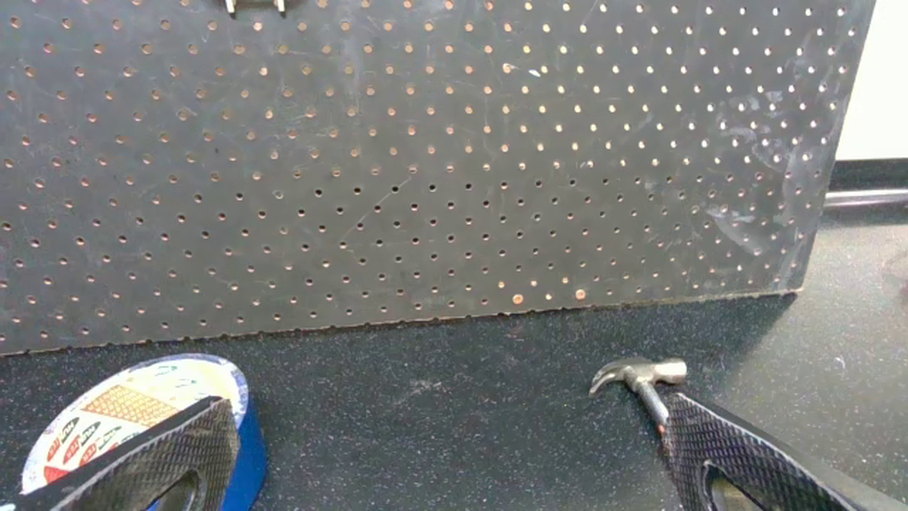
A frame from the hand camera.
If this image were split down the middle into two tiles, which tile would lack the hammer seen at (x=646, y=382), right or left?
left

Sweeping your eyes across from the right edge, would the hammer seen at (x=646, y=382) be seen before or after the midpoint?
before

